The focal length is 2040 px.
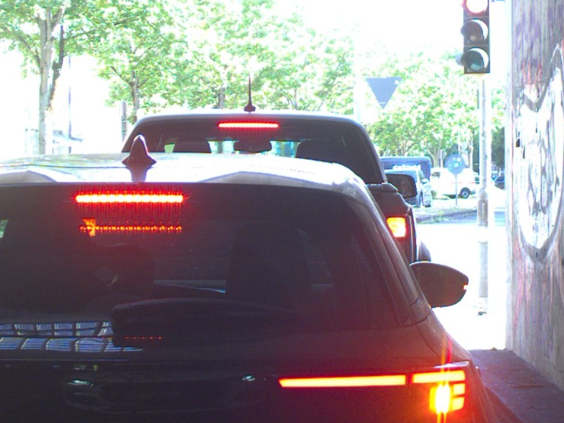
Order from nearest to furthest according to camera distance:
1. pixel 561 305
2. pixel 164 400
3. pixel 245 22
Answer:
pixel 164 400
pixel 561 305
pixel 245 22

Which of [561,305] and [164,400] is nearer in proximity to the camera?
[164,400]

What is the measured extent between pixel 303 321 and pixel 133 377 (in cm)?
42

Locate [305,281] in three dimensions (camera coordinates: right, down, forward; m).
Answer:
(0.05, 0.16, 4.58)

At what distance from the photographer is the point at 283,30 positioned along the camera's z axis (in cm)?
7732

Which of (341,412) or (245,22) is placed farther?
(245,22)

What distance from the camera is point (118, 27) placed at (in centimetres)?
5993

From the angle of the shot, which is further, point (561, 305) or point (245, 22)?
point (245, 22)

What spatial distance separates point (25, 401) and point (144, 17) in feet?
188

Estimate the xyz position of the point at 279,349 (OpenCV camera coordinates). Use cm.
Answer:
(-1, 30, 445)

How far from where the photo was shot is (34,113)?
76379 mm

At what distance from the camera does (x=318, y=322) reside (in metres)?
4.54

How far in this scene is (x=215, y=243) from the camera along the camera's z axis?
15.4 feet

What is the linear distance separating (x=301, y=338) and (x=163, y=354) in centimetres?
33

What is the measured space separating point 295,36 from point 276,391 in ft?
245

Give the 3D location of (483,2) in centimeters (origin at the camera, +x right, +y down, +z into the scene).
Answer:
(192, -197, 1938)

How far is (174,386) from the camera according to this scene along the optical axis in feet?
13.9

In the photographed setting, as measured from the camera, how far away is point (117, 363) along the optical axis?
4415 millimetres

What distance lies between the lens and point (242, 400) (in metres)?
4.35

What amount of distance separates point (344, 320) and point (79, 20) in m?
54.0

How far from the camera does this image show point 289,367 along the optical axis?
14.3ft

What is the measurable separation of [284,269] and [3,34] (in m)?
57.2

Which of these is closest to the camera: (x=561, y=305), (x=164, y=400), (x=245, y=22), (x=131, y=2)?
(x=164, y=400)
